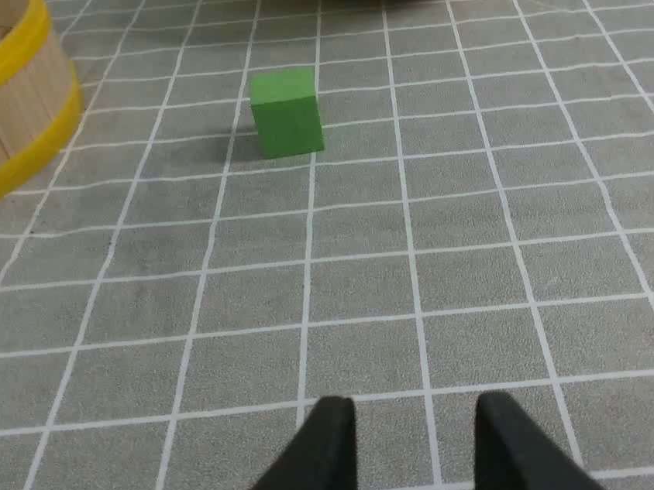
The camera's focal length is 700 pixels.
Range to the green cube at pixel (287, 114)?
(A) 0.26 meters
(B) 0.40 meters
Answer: (B)
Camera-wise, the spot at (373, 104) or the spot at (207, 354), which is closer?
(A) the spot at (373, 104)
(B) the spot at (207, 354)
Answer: (B)
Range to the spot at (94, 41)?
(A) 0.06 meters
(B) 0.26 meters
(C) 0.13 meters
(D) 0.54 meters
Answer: (D)
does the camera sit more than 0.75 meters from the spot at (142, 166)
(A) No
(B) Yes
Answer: (A)
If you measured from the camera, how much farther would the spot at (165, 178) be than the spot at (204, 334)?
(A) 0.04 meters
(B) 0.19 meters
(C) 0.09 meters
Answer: (C)
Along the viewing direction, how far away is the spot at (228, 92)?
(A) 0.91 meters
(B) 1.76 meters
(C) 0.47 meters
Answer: (C)
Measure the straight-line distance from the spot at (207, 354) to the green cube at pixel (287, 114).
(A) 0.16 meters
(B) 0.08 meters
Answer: (A)
